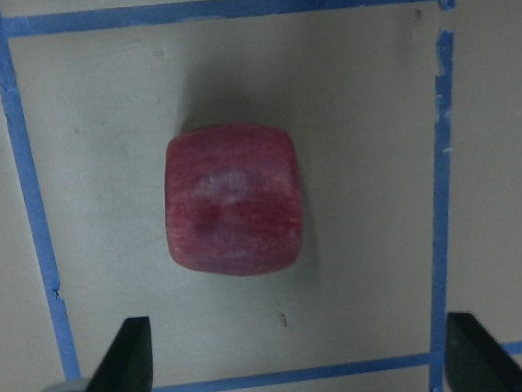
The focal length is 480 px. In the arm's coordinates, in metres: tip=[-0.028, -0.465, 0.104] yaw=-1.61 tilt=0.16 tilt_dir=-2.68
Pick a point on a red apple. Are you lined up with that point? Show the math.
Red apple: at (232, 194)
Going straight down, the gripper lands at: (275, 245)
Offset right in the image ≈ -0.019 m
Offset up in the image ≈ 0.025 m
Image right, in the arm's axes = (cos(yaw), sin(yaw)) = (cos(-1.61), sin(-1.61)) = (-0.039, -0.999)
Image up, in the arm's axes = (-sin(yaw), cos(yaw)) = (0.999, -0.039)
Move = offset right × image right + offset up × image up = -0.019 × (-0.039, -0.999) + 0.025 × (0.999, -0.039) = (0.026, 0.018) m
Goal = tip + move = (-0.028, -0.465) + (0.026, 0.018) = (-0.002, -0.447) m
Length of the move = √(0.026² + 0.018²) = 0.032 m
Lined up (within 0.02 m)? 0.032 ≥ 0.02, so no
